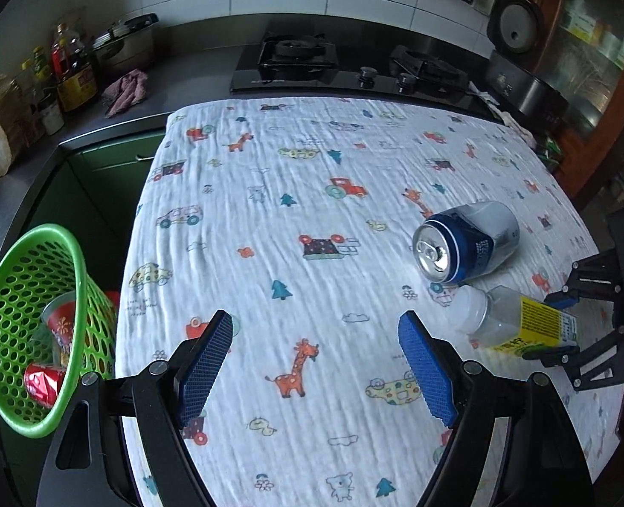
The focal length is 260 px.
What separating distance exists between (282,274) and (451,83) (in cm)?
79.8

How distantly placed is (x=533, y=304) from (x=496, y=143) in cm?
42.4

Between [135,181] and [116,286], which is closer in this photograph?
[135,181]

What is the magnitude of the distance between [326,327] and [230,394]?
93 millimetres

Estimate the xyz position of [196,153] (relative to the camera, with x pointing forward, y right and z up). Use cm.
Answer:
(30.6, -15.3, 13.1)

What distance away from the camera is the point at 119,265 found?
26.70 inches

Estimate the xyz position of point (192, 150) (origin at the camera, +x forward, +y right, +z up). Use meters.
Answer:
(0.311, -0.163, 0.138)

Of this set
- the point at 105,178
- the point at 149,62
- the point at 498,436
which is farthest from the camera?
the point at 149,62

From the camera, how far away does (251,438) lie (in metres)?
0.154

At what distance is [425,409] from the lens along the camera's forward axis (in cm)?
17.2

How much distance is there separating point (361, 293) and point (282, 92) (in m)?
0.424

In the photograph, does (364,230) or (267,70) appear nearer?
(364,230)

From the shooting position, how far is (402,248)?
25.2 centimetres

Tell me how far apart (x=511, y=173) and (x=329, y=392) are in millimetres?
468

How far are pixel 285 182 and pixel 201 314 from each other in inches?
6.65

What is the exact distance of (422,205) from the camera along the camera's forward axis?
0.287 m

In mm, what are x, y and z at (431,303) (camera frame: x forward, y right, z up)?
(223, 110, -47)

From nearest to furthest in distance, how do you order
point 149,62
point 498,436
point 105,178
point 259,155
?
point 498,436, point 259,155, point 105,178, point 149,62

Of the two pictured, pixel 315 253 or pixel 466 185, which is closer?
pixel 315 253

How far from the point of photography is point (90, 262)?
0.525 metres

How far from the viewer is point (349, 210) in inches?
10.69

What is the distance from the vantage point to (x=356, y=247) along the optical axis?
249mm

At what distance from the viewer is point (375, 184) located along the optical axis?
0.299 meters
